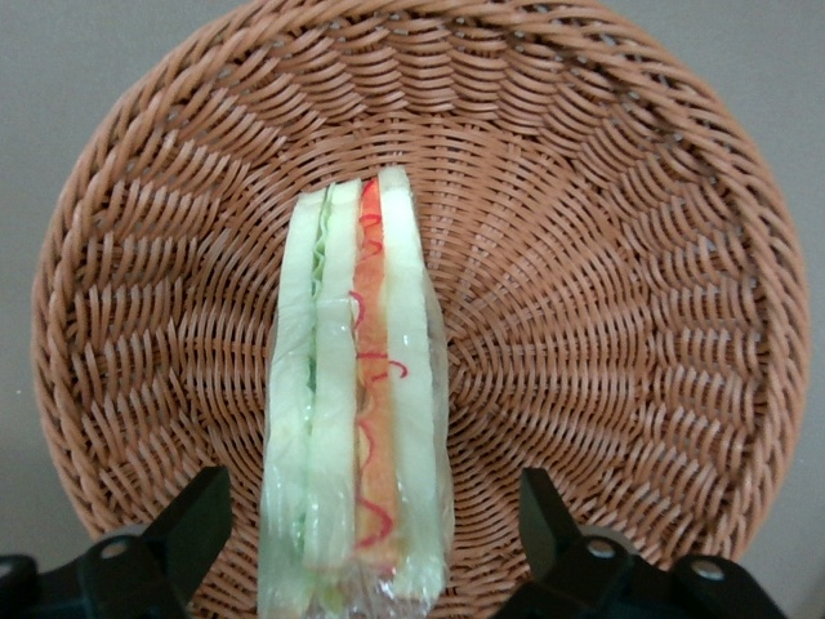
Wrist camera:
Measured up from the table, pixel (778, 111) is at 0.000m.
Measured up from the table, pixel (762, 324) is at 0.054m.
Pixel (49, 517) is 0.000m above the table.
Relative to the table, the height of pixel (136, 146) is 0.055m.
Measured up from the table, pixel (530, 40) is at 0.052m.
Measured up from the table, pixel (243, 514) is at 0.019m.
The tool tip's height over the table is 0.086m.
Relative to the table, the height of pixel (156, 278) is 0.024m.
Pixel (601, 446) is 0.016m above the table.
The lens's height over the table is 0.236m.
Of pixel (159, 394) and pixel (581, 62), pixel (581, 62) is higher.
